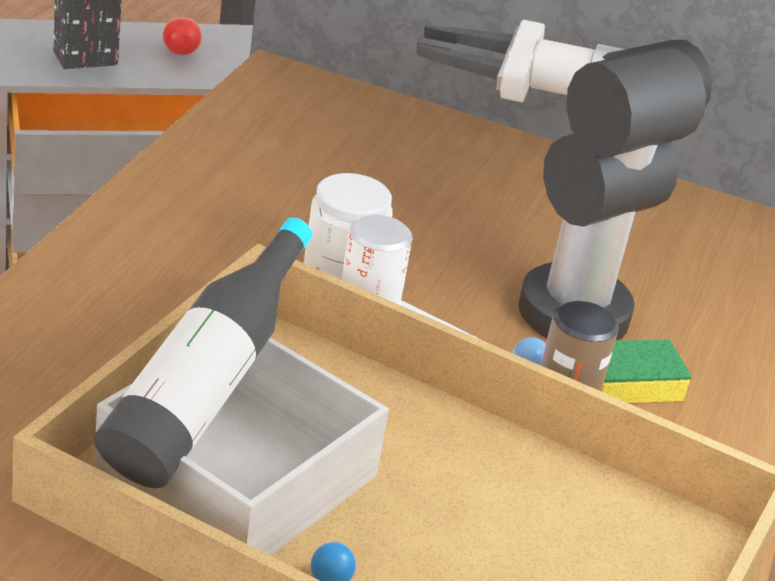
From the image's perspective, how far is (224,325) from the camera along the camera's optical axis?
143.4 centimetres

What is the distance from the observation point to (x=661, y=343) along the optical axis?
1725mm

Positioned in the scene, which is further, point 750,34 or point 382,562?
point 750,34

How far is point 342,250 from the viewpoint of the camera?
1.728 m

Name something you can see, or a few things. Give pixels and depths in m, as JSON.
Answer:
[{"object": "ball", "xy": [333, 563], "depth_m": 1.377}]

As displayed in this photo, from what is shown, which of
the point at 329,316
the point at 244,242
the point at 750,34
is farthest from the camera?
the point at 750,34

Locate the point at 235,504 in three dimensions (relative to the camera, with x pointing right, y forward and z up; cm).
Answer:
(-12.9, 136.1, -18.1)

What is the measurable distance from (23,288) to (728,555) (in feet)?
2.545

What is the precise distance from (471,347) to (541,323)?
0.170 meters

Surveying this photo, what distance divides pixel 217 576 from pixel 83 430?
22.3cm

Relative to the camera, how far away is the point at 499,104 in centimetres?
214.6

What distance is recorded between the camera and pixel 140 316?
1691mm

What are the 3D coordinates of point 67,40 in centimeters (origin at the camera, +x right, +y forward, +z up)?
(-53.0, 265.0, 41.4)

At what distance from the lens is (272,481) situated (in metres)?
1.499

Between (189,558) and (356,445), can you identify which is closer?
(189,558)

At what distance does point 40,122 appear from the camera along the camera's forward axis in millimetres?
2773

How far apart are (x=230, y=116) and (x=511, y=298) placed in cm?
48.6

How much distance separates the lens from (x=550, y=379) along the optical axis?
158.0 cm
